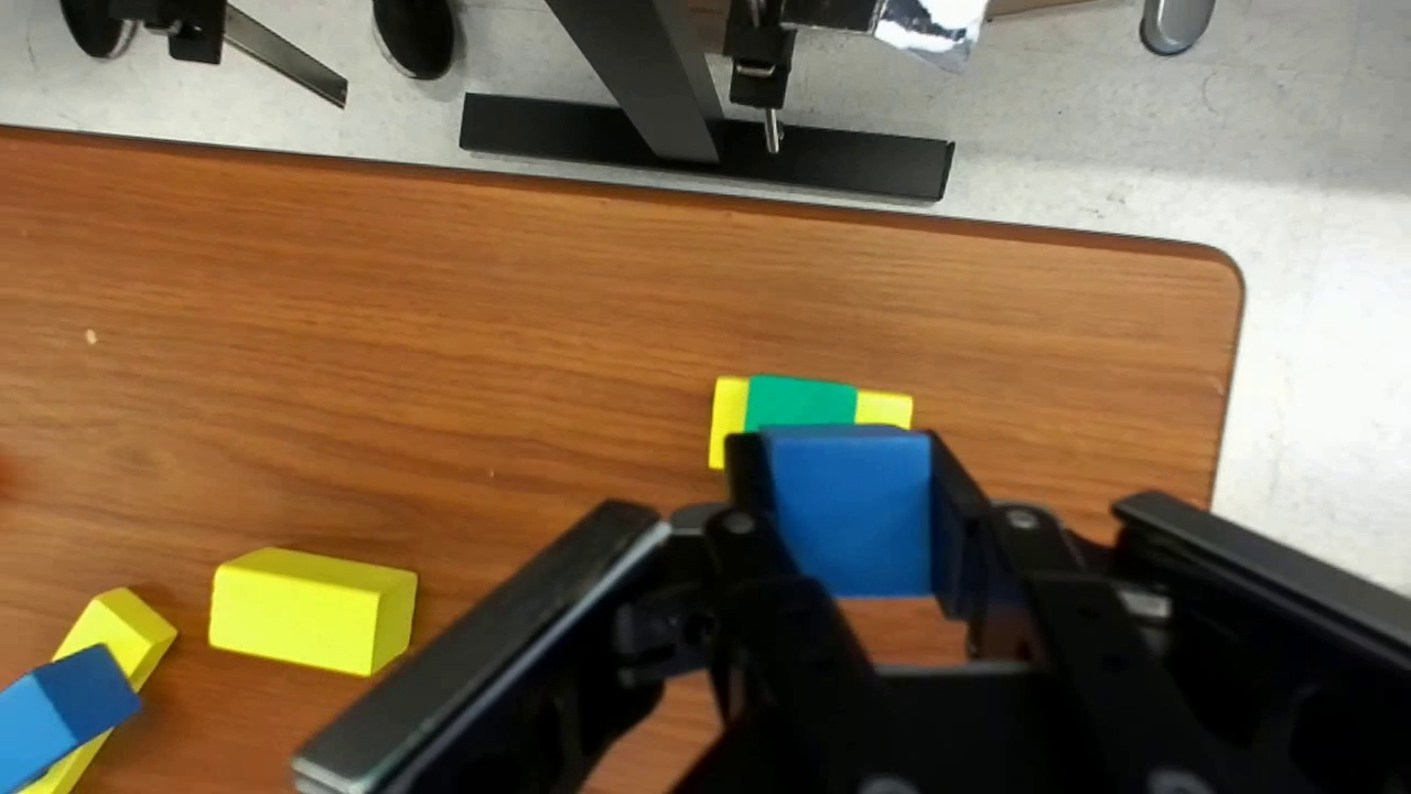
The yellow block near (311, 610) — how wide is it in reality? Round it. 0.04 meters.
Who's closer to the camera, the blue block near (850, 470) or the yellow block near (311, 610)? The blue block.
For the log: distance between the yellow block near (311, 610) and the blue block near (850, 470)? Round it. 0.21 meters.
